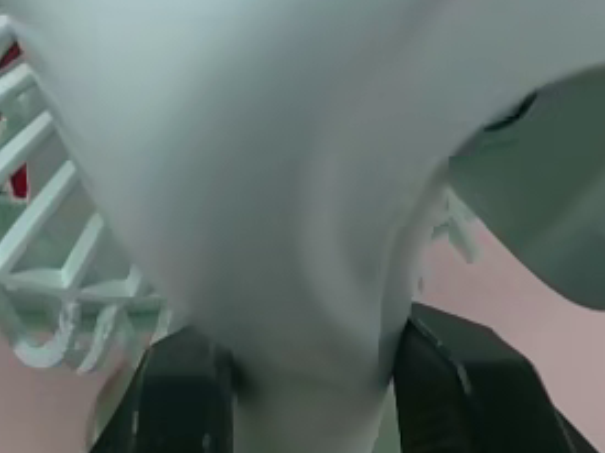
Prompt: Tell me how far into the scene the spot at pixel [419, 337] sits, measured from the camera. Give it in centimetres.
Response: 8.3 centimeters.

Prompt: What's the depth of the spot at pixel [498, 357] in this frame, in centimetres?
Response: 7.7 centimeters.

Prompt: How far off is the spot at pixel [469, 348] from whoever took this picture, in centimetres?
Response: 7.9 centimeters.

Prompt: For the log: distance between the spot at pixel [306, 359] and the spot at pixel [86, 238], in centimetres?
Response: 2.8 centimeters.

Prompt: Give the depth of the spot at pixel [326, 337] relative to the camera. Give it in centimetres.
Response: 7.3 centimeters.

